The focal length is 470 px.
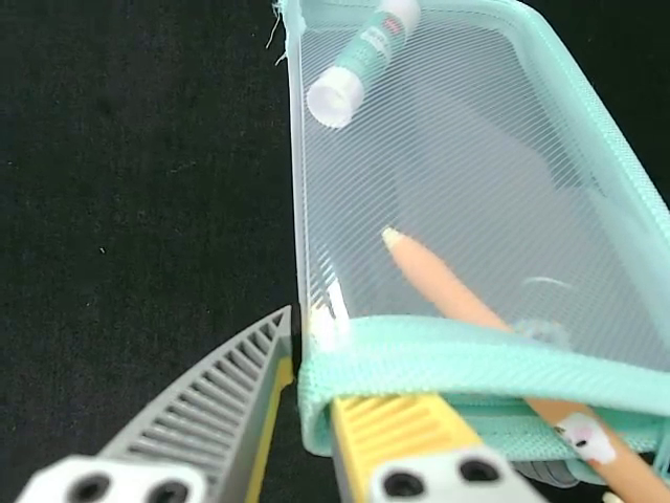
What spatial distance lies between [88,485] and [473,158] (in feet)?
0.530

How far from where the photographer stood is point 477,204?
0.565 ft

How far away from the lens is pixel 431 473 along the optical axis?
0.222 feet

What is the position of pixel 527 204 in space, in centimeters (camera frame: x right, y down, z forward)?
(7.4, -1.5, 17.4)

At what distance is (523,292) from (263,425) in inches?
3.95

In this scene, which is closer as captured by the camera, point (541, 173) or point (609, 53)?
point (541, 173)

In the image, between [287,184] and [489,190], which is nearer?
[489,190]

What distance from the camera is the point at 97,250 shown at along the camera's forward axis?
0.763 ft

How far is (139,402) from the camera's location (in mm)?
234

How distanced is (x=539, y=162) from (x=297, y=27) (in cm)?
11.6

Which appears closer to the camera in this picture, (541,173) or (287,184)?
(541,173)

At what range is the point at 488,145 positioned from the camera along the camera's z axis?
186mm

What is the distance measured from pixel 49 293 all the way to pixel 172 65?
0.413 feet

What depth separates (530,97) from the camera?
202mm

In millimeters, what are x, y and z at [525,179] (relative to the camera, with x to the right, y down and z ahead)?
(76, -25, 180)

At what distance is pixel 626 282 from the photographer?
159mm

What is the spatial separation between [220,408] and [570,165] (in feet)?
0.527

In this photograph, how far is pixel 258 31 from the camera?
235mm

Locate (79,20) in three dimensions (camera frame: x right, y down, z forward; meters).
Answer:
(-0.119, -0.109, 0.232)

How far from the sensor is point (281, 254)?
236mm

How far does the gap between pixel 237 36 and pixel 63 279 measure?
0.478 feet
